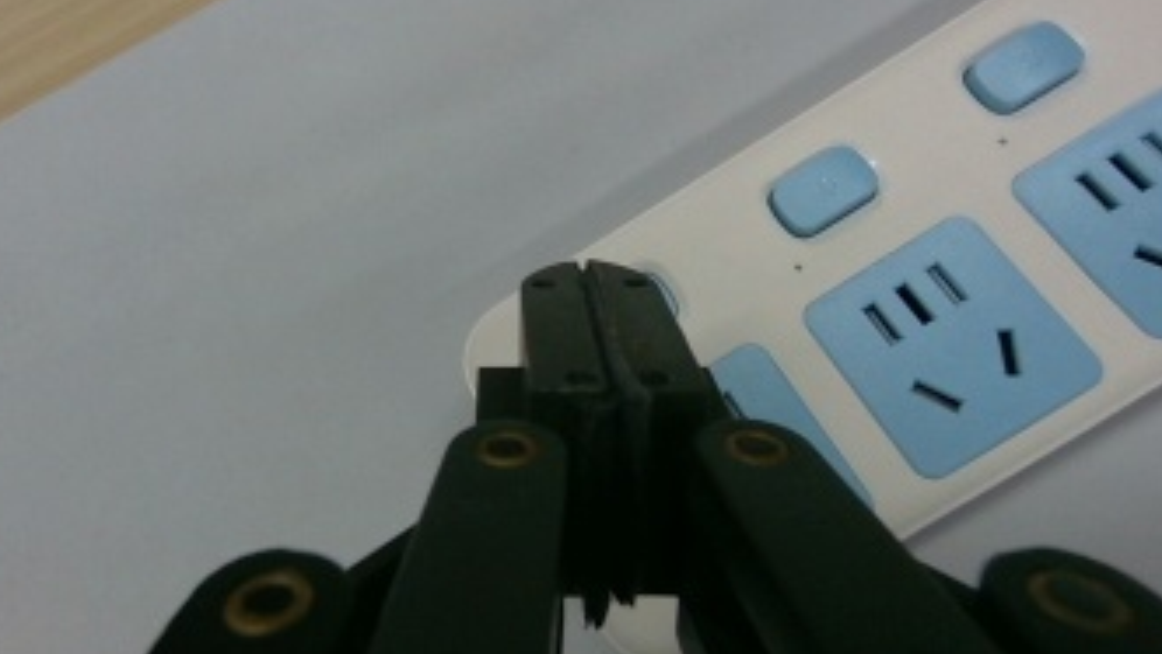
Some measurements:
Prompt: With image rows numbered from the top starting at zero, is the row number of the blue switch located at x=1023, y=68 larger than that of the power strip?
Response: No

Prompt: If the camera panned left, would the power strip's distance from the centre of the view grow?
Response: Yes

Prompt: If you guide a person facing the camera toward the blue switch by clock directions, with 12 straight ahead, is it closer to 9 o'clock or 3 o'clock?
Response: 9 o'clock

